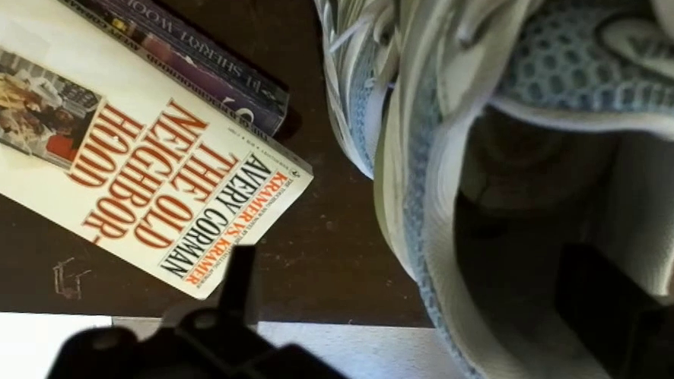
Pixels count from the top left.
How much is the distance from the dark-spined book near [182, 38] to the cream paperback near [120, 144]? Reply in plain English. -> The real-world distance between the dark-spined book near [182, 38] and the cream paperback near [120, 144] is approximately 6.5 centimeters.
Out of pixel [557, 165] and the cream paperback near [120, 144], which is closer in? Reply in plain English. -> When pixel [557, 165] and the cream paperback near [120, 144] are compared by distance to the camera, the closer is pixel [557, 165].
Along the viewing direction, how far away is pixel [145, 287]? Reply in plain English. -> Measured from the camera, pixel [145, 287] is 39.1 centimeters away.
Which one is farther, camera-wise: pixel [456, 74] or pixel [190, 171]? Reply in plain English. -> Given pixel [456, 74] and pixel [190, 171], the farther one from the lens is pixel [190, 171].
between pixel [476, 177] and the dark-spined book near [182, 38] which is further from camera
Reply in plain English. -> Looking at pixel [476, 177] and the dark-spined book near [182, 38], the one further back is the dark-spined book near [182, 38].
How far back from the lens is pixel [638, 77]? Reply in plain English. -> The distance between the lens and pixel [638, 77] is 11.0 centimeters.
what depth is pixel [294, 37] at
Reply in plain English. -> The distance from the camera to pixel [294, 37] is 31.6 centimeters.
